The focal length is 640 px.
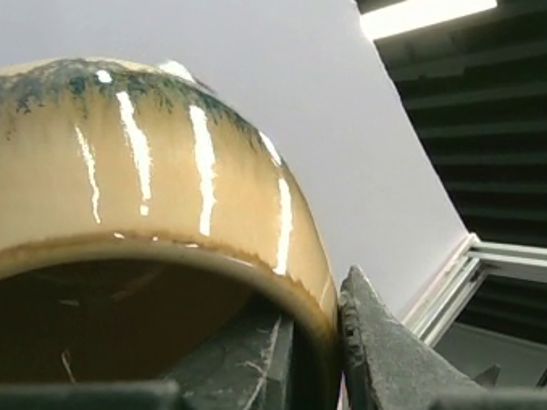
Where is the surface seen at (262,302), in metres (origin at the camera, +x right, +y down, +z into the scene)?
(-0.002, 0.017, 0.110)

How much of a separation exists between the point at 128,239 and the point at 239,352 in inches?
0.88

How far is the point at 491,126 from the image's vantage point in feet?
8.564

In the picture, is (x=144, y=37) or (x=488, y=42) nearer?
(x=144, y=37)

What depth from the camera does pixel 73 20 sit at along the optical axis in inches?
20.87

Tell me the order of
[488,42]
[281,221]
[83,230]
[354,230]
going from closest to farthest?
1. [83,230]
2. [281,221]
3. [354,230]
4. [488,42]

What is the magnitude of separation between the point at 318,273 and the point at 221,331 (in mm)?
22

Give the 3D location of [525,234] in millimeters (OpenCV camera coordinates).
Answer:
(1218, 145, 2971)

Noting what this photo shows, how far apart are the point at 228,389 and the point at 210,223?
29 millimetres

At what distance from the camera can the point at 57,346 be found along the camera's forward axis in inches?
6.16

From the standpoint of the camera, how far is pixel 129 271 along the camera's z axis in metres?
0.160

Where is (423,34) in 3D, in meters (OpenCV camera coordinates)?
(0.633, -0.717, 2.613)

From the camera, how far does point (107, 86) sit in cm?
10.5

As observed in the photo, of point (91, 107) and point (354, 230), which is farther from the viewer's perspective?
point (354, 230)

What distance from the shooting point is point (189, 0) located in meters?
0.583

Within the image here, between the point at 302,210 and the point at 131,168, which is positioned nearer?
the point at 131,168

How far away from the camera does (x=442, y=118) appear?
9.318 ft

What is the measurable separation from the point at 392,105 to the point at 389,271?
0.200m

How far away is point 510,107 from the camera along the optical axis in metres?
2.586

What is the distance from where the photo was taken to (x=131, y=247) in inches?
3.58

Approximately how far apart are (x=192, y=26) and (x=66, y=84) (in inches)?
19.89

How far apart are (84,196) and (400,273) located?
712 millimetres

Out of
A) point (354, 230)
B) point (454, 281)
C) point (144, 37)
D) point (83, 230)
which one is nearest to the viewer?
point (83, 230)
